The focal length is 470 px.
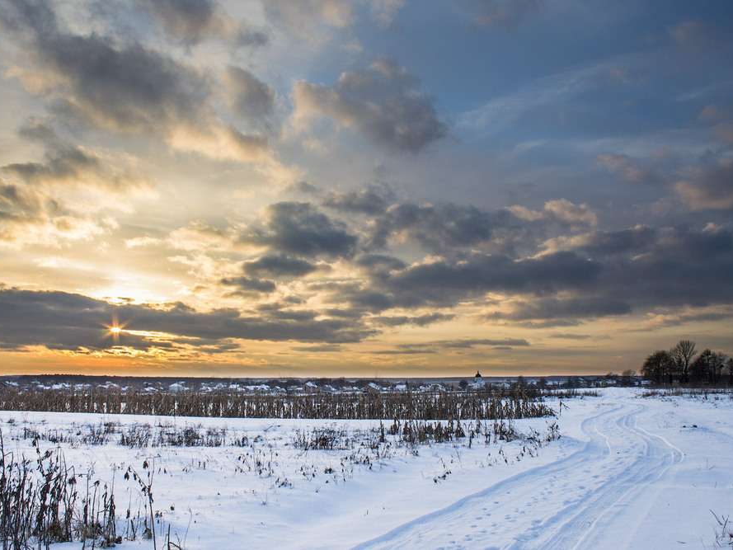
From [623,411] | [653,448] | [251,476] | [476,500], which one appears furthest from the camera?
[623,411]

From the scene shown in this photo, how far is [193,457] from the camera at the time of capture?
15013 millimetres

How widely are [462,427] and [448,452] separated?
681 cm

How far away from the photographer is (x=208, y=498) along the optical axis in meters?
9.57

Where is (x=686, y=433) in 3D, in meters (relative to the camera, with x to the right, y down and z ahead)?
(14.74, 7.35, 22.35)

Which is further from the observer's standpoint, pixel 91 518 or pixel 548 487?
pixel 548 487

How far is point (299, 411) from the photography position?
116 ft

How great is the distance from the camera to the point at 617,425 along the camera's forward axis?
26.6m

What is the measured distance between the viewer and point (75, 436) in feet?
64.8

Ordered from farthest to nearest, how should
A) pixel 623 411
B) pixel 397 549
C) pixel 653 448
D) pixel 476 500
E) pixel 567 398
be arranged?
1. pixel 567 398
2. pixel 623 411
3. pixel 653 448
4. pixel 476 500
5. pixel 397 549

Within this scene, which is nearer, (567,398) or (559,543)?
(559,543)

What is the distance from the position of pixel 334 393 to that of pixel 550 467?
163 ft

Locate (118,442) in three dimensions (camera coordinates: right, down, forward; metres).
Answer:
(-9.98, 6.75, 18.57)

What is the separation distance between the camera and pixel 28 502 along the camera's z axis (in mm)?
6593

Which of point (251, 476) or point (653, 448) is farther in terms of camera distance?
point (653, 448)

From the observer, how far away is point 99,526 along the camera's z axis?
6.83 meters

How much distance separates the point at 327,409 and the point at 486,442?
17277mm

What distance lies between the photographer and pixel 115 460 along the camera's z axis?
45.5 ft

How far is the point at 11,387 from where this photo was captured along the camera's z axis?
45.4 meters

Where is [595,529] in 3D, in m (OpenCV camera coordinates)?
(3.63, 4.06, 7.63)

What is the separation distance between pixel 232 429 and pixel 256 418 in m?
7.87

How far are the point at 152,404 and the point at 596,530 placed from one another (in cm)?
3648

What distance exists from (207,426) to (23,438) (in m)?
9.30
